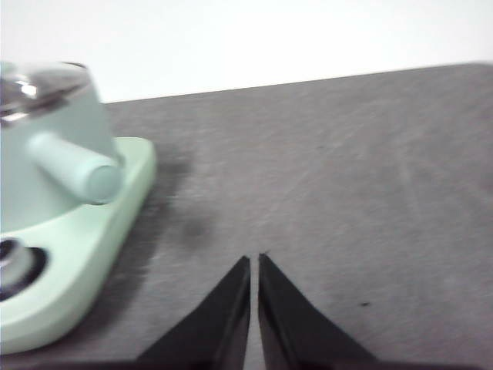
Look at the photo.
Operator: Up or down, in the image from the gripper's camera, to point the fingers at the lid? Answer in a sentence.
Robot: Seen from the hand camera, aiming at the lid calls for a shift up.
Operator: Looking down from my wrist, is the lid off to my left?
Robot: yes
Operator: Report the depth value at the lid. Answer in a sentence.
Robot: The distance between the lens and the lid is 27.0 cm.
